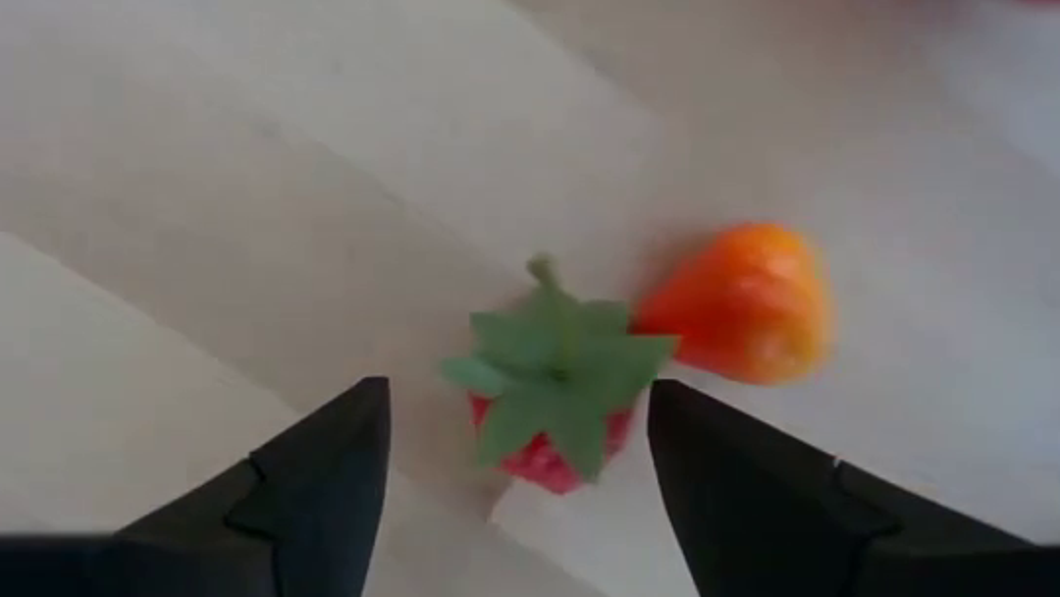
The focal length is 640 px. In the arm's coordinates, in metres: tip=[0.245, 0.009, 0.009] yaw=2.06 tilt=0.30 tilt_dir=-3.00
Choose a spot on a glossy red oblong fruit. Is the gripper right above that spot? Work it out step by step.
Glossy red oblong fruit: pixel (536, 462)
Going straight down, the gripper lands at: (525, 406)
Offset right in the image ≈ 0.003 m
Offset up in the image ≈ -0.011 m
Image right, in the arm's axes = (cos(yaw), sin(yaw)) = (cos(2.06), sin(2.06)) = (-0.470, 0.883)
Image up, in the arm's axes = (-sin(yaw), cos(yaw)) = (-0.883, -0.470)
Move = offset right * image right + offset up * image up = 0.003 * (-0.470, 0.883) + (-0.011) * (-0.883, -0.470) = (0.008, 0.008) m
Goal = tip + move = (0.245, 0.009) + (0.008, 0.008) = (0.253, 0.017) m
Distance to move = sqrt(0.008^2 + 0.008^2) = 0.011 m
Lined up (within 0.02 m)? 0.011 < 0.02, so yes
